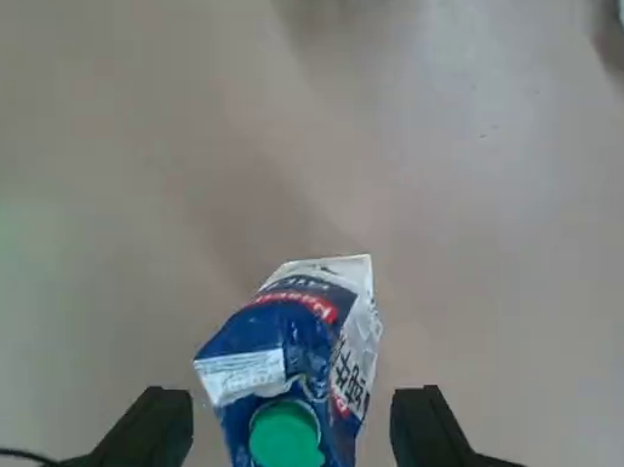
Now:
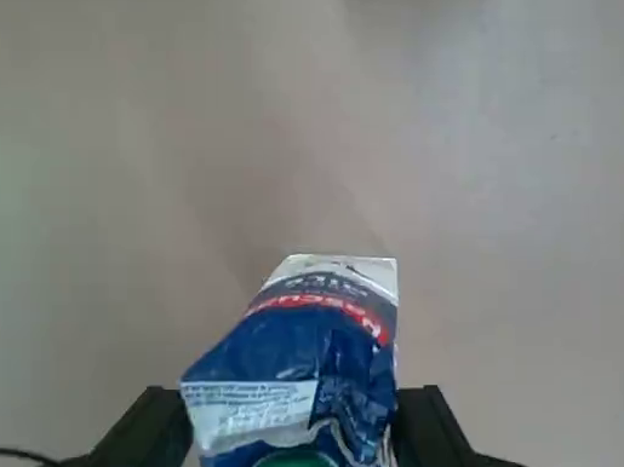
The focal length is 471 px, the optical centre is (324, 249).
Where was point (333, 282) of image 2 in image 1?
[301, 282]
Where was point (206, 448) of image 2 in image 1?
[216, 402]
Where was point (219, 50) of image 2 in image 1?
[202, 106]
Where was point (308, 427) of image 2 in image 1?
[285, 382]
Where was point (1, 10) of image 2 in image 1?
[26, 101]
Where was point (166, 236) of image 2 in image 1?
[181, 262]
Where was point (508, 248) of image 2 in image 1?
[462, 232]
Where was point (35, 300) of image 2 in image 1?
[84, 330]
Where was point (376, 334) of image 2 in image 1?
[325, 314]
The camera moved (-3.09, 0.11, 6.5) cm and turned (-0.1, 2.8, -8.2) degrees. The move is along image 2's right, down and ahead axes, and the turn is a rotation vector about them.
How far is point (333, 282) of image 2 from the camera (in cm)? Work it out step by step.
In image 1: (301, 282)
Lens distortion: small
With the camera's turn undone = (301, 282) rotated by (0.1, -2.8, 8.2) degrees = (273, 276)
Shift in x = 273 - 333 = -60 px
Pixels from centre = 273 - 324 = -51 px
Depth = (focal length * move right - pixels from centre * move ahead) / shift = (471 * (-3.09) - (-51) * 6.5) / (-60) = (-1455.39 - (-331.5)) / (-60) = -1123.89 / (-60) = 18.7 cm
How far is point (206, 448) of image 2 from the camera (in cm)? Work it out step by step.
In image 1: (216, 402)
Lens distortion: small
With the camera's turn undone = (216, 402) rotated by (0.1, -2.8, 8.2) degrees = (171, 384)
Shift in y = 384 - 448 = -64 px
Pixels from centre = 384 - 249 = 135 px
Depth = (focal length * move down - pixels from centre * move ahead) / shift = (471 * 0.11 - 135 * 6.5) / (-64) = (51.81 - 877.5) / (-64) = -825.69 / (-64) = 12.9 cm
